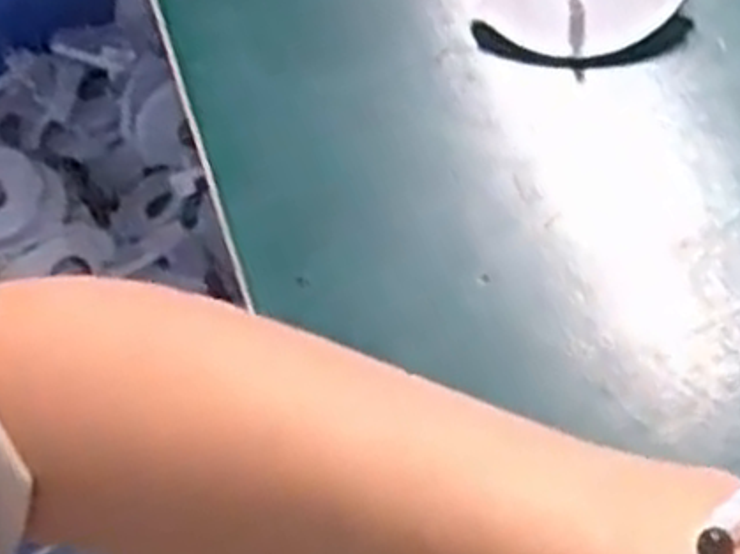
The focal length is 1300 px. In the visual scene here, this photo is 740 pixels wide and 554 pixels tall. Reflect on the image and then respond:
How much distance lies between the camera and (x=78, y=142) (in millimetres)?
870

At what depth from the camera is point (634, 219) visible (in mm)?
342

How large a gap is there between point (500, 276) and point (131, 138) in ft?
1.837

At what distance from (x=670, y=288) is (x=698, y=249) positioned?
1.5cm

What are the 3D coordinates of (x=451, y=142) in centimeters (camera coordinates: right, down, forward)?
(2.3, -3.8, 36.8)

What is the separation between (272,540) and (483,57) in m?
0.175

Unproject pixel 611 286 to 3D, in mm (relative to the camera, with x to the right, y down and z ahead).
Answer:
(63, 2, 334)

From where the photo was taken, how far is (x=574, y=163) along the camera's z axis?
0.357m

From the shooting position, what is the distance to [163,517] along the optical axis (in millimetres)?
279

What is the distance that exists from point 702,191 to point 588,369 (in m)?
0.060

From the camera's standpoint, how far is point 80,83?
2.766 ft

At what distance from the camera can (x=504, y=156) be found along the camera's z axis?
0.364 m

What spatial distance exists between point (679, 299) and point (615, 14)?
91 mm

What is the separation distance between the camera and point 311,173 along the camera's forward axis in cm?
37.4

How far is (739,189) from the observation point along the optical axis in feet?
1.115

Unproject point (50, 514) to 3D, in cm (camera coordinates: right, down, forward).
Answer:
(-6.9, 5.1, 30.0)

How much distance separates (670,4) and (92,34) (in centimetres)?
52.9

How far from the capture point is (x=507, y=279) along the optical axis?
34.1 cm
